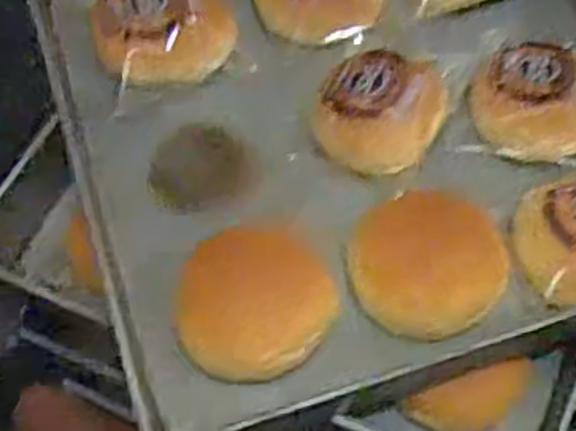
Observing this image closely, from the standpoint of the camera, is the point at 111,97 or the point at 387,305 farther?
the point at 111,97

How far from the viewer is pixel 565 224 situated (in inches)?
22.63

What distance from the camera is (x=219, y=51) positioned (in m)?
0.68

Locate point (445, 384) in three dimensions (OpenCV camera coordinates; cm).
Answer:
(10.6, 11.5, 61.5)

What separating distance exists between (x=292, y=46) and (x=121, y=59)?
0.13m

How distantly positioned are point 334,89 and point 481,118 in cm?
10.7

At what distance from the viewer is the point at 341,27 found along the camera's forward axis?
2.277ft

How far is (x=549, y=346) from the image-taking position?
23.85 inches

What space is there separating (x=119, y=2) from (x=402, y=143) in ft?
0.74

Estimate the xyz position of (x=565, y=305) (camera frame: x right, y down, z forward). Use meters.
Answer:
(0.178, 0.058, 0.577)

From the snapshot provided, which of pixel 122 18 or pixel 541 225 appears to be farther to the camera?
pixel 122 18

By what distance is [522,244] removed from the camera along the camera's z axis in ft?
1.92

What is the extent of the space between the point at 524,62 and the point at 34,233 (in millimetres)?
368

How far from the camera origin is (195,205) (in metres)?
0.66

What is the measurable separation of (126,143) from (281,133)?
0.11 metres

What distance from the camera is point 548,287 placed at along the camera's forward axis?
576 mm

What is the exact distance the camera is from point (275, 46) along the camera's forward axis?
70.5 centimetres

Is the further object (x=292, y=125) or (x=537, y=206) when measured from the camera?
(x=292, y=125)

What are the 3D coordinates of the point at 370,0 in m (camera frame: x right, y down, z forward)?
(0.062, -0.161, 0.694)

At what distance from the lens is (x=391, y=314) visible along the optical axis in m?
0.59

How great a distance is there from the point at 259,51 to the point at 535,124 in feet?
0.70
